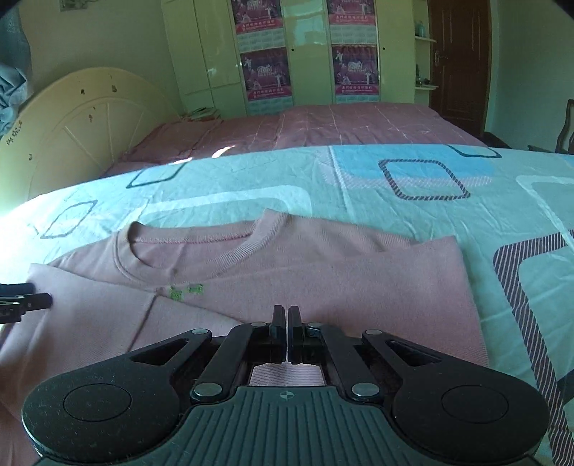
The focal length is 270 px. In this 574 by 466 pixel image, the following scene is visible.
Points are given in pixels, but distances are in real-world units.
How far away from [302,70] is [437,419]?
2346 millimetres

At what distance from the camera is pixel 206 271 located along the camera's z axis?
227 mm

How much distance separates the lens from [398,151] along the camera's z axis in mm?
371

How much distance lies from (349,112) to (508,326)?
150.6 centimetres

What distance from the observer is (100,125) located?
105.9 centimetres

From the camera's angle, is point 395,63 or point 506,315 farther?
point 395,63

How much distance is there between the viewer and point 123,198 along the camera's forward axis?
0.368 metres

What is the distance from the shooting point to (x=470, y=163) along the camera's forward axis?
1.092 ft

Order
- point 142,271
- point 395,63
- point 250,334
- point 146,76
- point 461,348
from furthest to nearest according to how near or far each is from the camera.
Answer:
point 395,63, point 146,76, point 142,271, point 461,348, point 250,334

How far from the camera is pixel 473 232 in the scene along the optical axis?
0.228 meters

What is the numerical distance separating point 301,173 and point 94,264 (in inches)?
11.18

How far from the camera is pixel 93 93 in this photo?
94.8 cm

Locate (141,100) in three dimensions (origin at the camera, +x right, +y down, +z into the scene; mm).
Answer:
(-975, -989, 1384)

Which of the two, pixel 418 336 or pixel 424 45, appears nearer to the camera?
pixel 418 336

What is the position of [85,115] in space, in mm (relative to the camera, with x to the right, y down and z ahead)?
(-1018, -672, 932)

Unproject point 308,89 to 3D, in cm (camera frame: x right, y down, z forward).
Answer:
(17.1, -133.9, 195.5)

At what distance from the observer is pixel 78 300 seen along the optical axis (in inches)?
8.29

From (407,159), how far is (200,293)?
329 mm

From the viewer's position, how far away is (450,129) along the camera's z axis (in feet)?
3.410

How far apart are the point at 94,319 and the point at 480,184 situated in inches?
18.74

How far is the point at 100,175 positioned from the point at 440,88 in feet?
10.204

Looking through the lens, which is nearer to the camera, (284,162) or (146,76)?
(284,162)

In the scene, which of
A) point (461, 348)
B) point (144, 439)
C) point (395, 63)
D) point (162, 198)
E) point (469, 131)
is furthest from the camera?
point (469, 131)
